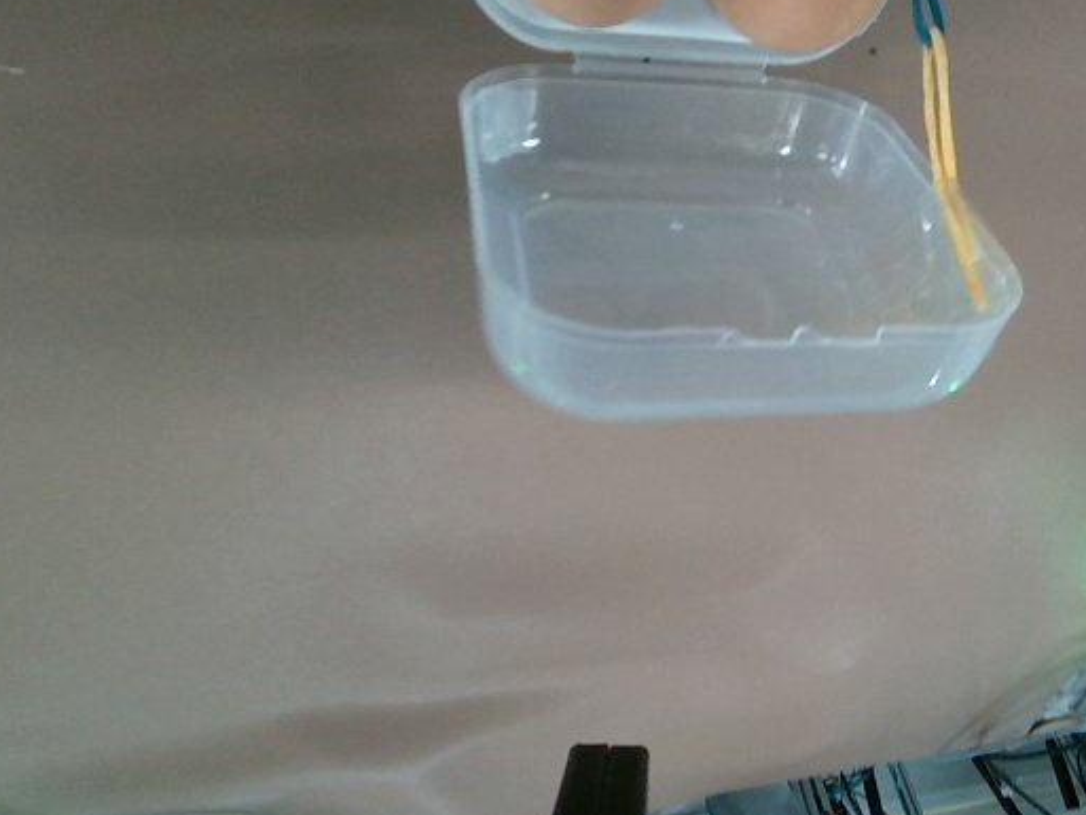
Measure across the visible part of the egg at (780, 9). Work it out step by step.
True span ≈ 3.5 cm
Opposite edges: (716, 9), (877, 9)
Span in pixels = 877 − 716 = 161 px
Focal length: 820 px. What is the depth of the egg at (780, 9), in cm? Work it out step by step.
Distance from the camera = focal length × true span / span in pixels = 820 × 3.5 / 161 = 17.8 cm
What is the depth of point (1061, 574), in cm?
52.8
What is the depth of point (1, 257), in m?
0.235
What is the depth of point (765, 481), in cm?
38.9
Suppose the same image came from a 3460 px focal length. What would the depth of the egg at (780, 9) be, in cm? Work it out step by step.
Distance from the camera = focal length × true span / span in pixels = 3460 × 3.5 / 161 = 75.2 cm
